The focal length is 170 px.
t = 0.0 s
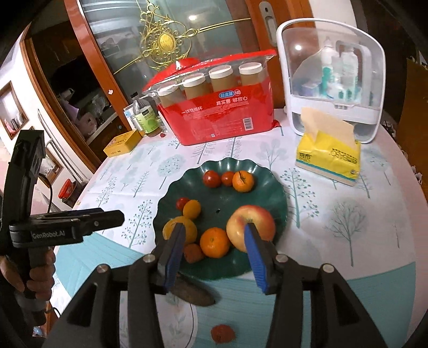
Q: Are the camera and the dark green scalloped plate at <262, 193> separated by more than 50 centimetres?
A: no
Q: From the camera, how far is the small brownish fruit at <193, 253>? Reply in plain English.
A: The distance from the camera to the small brownish fruit at <193, 253> is 22.7 centimetres.
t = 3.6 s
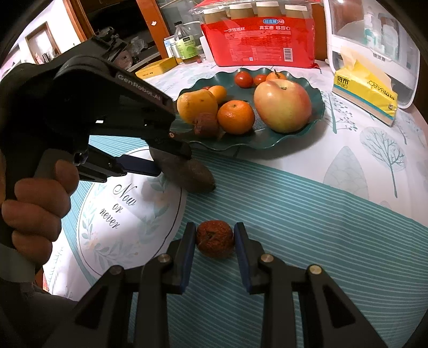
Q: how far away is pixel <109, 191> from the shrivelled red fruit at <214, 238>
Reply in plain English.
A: The Euclidean distance from the shrivelled red fruit at <214, 238> to pixel <109, 191> measures 18.9 centimetres.
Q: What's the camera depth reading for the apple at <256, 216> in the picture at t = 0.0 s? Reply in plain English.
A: From where the picture was taken, the apple at <256, 216> in the picture at t = 0.0 s is about 20.4 centimetres away.
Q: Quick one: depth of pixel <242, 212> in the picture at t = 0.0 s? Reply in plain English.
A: Pixel <242, 212> in the picture at t = 0.0 s appears at a camera distance of 21.5 centimetres.
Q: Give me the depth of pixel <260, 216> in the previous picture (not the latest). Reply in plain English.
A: The distance between the camera and pixel <260, 216> in the previous picture (not the latest) comes out to 20.3 centimetres.
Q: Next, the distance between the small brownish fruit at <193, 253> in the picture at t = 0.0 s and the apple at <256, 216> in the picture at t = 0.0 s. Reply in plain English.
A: The segment joining the small brownish fruit at <193, 253> in the picture at t = 0.0 s and the apple at <256, 216> in the picture at t = 0.0 s has a length of 10.7 centimetres.
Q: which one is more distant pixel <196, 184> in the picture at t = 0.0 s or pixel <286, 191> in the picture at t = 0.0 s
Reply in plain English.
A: For pixel <196, 184> in the picture at t = 0.0 s versus pixel <286, 191> in the picture at t = 0.0 s, the deeper object is pixel <196, 184> in the picture at t = 0.0 s.
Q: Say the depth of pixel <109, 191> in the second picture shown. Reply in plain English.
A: By my estimate, pixel <109, 191> in the second picture shown is 21.1 centimetres from the camera.
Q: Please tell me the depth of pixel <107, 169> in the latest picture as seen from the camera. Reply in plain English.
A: The distance between the camera and pixel <107, 169> in the latest picture comes out to 13.7 centimetres.
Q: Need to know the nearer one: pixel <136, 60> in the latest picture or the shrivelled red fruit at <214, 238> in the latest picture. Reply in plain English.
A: Checking pixel <136, 60> in the latest picture against the shrivelled red fruit at <214, 238> in the latest picture, the one with less depth is the shrivelled red fruit at <214, 238> in the latest picture.
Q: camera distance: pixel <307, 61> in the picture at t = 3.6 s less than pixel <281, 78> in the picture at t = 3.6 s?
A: no
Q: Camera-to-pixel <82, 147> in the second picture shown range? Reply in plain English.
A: Pixel <82, 147> in the second picture shown lies at roughly 8.1 centimetres from the camera.
